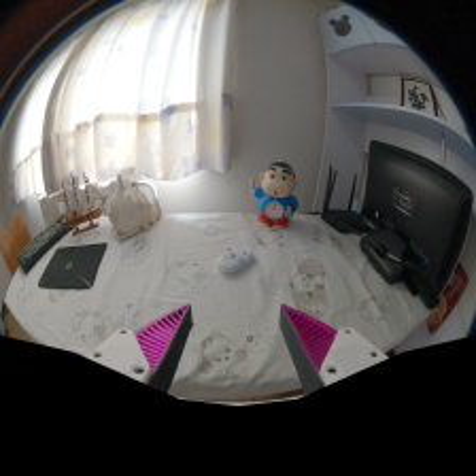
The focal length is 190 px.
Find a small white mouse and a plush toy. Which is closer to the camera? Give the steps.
Small white mouse: at (234, 260), depth ≈ 44.7 cm
Plush toy: at (279, 202), depth ≈ 59.2 cm
Depths: 44.7 < 59.2
Closer to the camera: small white mouse
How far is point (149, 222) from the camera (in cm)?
59.1
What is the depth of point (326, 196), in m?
0.704
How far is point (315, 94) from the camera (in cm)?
65.4
